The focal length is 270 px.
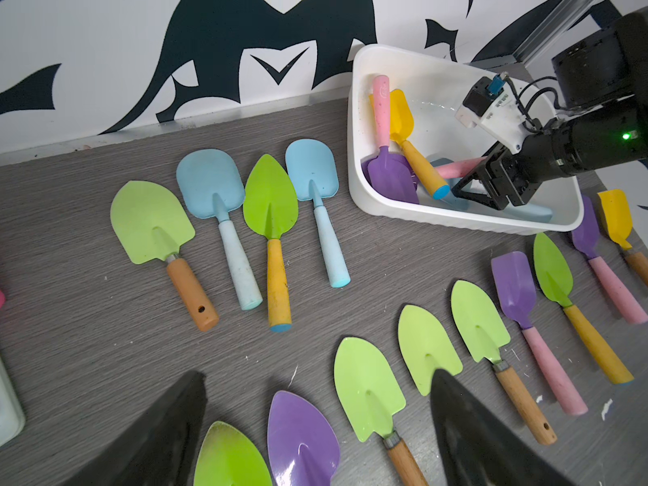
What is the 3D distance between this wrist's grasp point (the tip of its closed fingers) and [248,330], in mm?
236

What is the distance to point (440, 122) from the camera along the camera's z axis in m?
0.48

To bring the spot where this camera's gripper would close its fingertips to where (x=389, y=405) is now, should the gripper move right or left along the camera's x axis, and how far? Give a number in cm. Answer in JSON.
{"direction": "right", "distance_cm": 8.1}

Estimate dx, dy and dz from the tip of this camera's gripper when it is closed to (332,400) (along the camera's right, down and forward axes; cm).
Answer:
(1.3, 12.1, 22.1)

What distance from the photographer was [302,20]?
1.122ft

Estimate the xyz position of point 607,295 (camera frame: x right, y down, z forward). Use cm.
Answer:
(46.3, 7.9, 46.9)

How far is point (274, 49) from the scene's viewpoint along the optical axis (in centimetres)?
35.8

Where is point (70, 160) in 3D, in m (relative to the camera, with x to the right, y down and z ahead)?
(-0.306, -0.093, 0.310)

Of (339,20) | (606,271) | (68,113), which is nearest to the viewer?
(68,113)

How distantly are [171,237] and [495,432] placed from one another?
33.3cm

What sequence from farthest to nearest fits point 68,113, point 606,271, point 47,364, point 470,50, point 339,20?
1. point 470,50
2. point 606,271
3. point 339,20
4. point 68,113
5. point 47,364

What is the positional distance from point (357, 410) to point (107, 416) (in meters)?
0.26

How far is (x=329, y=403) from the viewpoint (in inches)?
12.45

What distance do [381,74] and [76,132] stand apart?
0.43 m

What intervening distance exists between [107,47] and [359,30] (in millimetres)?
324

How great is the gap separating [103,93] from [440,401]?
1.401ft

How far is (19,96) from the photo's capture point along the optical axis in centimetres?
26.8

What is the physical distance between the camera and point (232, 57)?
13.45 inches

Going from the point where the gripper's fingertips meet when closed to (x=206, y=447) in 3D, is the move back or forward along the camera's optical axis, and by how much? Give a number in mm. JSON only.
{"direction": "forward", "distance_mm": 166}

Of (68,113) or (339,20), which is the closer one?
(68,113)

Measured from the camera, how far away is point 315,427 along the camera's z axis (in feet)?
0.97

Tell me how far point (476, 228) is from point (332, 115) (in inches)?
10.61

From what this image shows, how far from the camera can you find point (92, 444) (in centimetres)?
25.0

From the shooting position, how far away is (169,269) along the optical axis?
0.29 m

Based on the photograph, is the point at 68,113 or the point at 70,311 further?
the point at 68,113

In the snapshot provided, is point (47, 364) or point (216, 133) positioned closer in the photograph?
point (47, 364)

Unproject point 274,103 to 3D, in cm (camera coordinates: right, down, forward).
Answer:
(-8.1, -21.4, 43.3)
